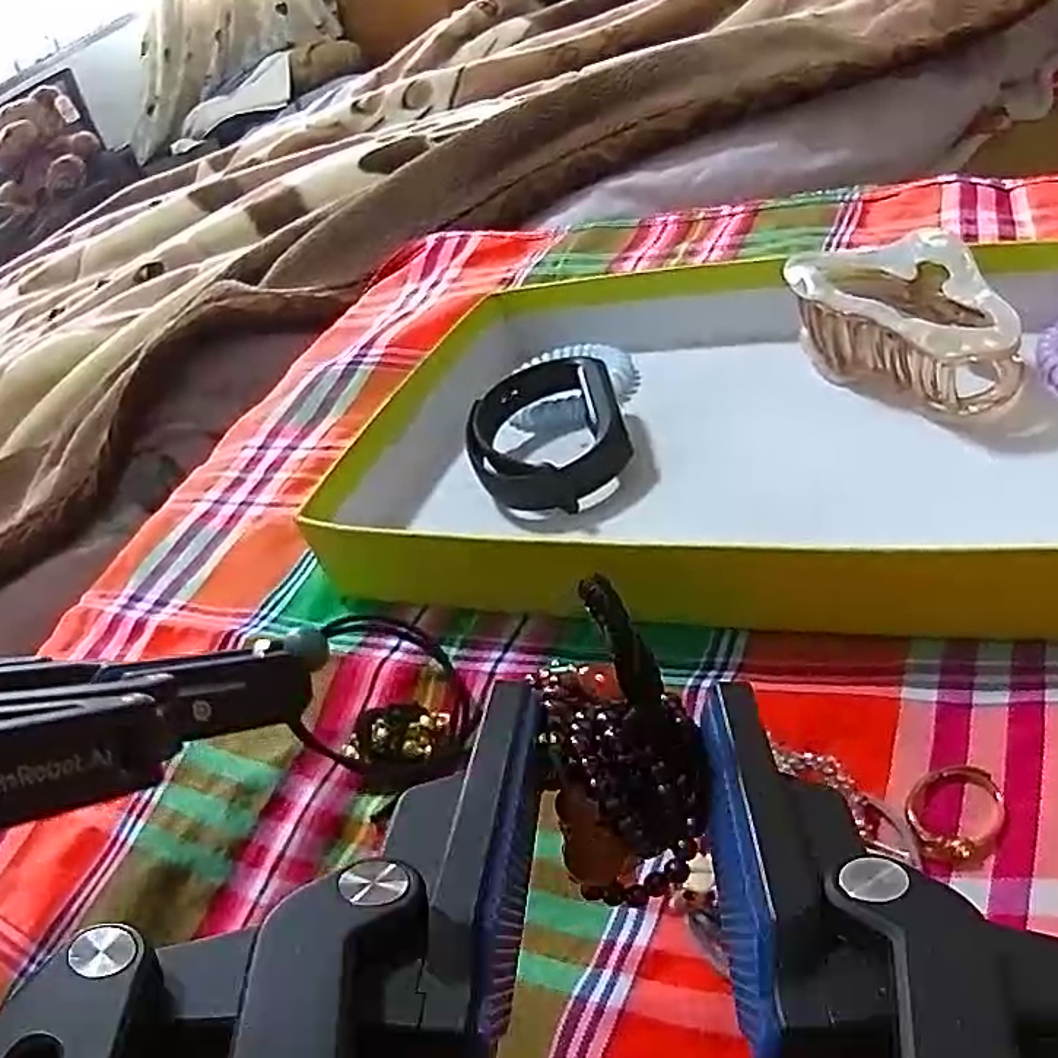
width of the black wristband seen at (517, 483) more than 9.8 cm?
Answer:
No.
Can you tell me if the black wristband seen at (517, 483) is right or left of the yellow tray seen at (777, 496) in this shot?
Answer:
Left.
